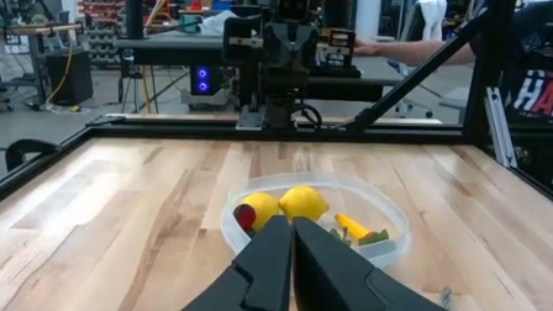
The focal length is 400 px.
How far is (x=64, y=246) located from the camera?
0.42 m

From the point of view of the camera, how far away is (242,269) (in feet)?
0.24

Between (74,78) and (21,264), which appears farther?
(74,78)

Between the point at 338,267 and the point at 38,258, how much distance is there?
16.53 inches

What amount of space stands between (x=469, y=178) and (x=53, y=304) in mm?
592

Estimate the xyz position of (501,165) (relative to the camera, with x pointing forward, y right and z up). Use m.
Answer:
(0.702, 0.384, -0.018)

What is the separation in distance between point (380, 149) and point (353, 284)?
0.71m

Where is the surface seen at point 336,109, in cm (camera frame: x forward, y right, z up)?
(108.2, 15.8, 12.3)

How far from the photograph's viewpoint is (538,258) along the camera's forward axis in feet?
1.45

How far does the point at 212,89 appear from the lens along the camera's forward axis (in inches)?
133.65

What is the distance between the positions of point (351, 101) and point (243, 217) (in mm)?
751

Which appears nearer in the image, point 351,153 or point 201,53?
point 351,153

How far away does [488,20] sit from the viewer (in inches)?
28.95

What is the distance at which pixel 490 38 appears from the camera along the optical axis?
74.3 centimetres

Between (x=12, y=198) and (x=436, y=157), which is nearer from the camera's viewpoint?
(x=12, y=198)

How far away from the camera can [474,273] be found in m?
0.41

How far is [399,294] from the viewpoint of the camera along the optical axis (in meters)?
0.07
